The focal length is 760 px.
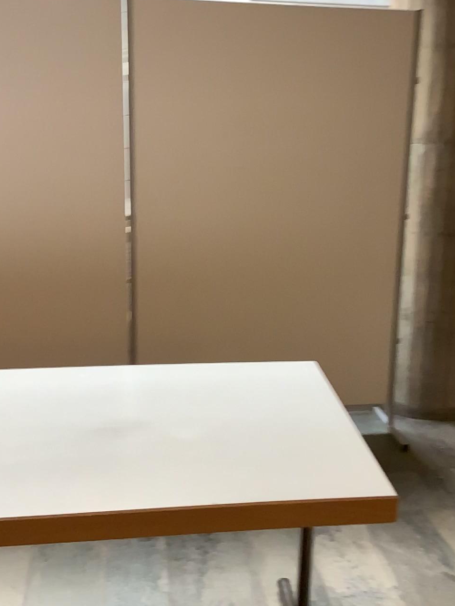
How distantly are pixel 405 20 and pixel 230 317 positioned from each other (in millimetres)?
1499

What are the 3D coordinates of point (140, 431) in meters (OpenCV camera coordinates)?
(-0.22, 0.32, 1.95)

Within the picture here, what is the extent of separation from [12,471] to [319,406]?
83 cm

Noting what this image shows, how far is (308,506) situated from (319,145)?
1955mm

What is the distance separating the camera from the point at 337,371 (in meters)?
3.55

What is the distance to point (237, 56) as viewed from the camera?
10.2ft

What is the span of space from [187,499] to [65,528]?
0.25 meters

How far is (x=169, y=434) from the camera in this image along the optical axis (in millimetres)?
1930

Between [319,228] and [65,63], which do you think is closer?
[65,63]

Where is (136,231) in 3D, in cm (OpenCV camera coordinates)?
(-38, -31, 325)

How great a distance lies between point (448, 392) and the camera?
378 centimetres

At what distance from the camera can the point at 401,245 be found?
352cm

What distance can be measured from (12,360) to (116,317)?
476mm

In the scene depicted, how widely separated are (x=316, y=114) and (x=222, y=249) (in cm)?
71

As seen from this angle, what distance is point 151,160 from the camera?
3175 mm

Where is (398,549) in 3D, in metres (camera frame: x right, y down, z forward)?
(0.60, 0.87, 2.71)

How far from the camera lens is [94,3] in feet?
9.69

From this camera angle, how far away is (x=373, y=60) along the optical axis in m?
3.18

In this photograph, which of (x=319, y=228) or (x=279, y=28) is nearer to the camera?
(x=279, y=28)

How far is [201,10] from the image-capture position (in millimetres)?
3028
